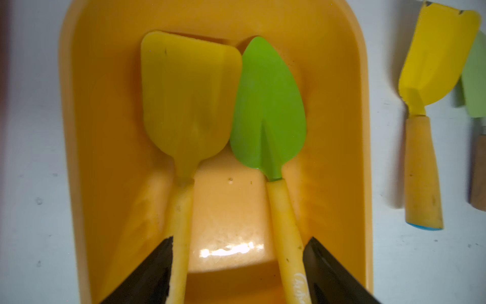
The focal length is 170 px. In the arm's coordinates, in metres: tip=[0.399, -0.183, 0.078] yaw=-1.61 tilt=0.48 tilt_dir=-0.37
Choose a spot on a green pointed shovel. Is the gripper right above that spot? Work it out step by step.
Green pointed shovel: pixel (267, 138)
Spot straight below the gripper: (229, 206)
Offset right in the image ≈ 0.032 m
Offset up in the image ≈ 0.057 m
Image right, in the arm's axes = (cos(yaw), sin(yaw)) = (cos(-1.61), sin(-1.61)) = (-0.039, -0.999)
Image up, in the arm's axes = (-sin(yaw), cos(yaw)) = (0.999, -0.039)
Move = offset right · image right + offset up · image up = 0.032 · (-0.039, -0.999) + 0.057 · (0.999, -0.039) = (0.056, -0.034) m
Goal = tip + move = (0.399, -0.183) + (0.056, -0.034) = (0.455, -0.217) m
Length of the move = √(0.056² + (-0.034)²) = 0.066 m
Lined up (within 0.02 m)? 0.066 ≥ 0.02, so no
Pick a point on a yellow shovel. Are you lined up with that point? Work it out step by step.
Yellow shovel: pixel (422, 79)
Spot straight below the gripper: (229, 206)
Offset right in the image ≈ 0.197 m
Offset up in the image ≈ 0.115 m
Image right, in the arm's axes = (cos(yaw), sin(yaw)) = (cos(-1.61), sin(-1.61)) = (-0.039, -0.999)
Image up, in the arm's axes = (-sin(yaw), cos(yaw)) = (0.999, -0.039)
Move = offset right · image right + offset up · image up = 0.197 · (-0.039, -0.999) + 0.115 · (0.999, -0.039) = (0.107, -0.201) m
Goal = tip + move = (0.399, -0.183) + (0.107, -0.201) = (0.506, -0.384) m
Length of the move = √(0.107² + (-0.201)²) = 0.228 m
Lined up (within 0.02 m)? 0.228 ≥ 0.02, so no
